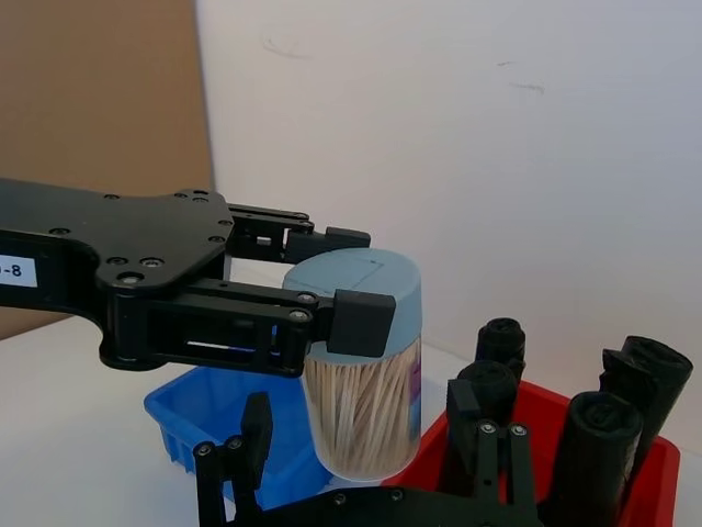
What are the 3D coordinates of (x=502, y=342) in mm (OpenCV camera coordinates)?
(124, 63, 350)

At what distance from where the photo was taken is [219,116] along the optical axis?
2.494 feet

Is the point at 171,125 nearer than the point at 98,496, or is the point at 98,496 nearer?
the point at 98,496

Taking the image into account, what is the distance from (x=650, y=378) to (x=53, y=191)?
371 millimetres

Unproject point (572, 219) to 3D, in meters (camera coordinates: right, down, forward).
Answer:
(0.228, -0.047, 0.442)

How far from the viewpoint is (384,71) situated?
52.7 cm

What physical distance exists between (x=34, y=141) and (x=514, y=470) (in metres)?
0.70

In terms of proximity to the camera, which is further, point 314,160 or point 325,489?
point 314,160

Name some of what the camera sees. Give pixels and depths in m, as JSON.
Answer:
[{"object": "jar", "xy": [364, 379], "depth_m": 0.144}]

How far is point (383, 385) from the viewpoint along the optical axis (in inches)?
5.81

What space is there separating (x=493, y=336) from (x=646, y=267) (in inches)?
7.26

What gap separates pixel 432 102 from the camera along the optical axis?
0.50 metres

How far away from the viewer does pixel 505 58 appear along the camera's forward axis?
43.6 cm

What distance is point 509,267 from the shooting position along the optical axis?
1.657ft

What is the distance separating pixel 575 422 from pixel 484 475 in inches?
6.69

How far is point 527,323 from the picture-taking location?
51.3 cm

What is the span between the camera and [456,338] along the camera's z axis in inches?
23.33

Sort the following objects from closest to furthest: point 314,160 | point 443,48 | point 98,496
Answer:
point 98,496, point 443,48, point 314,160
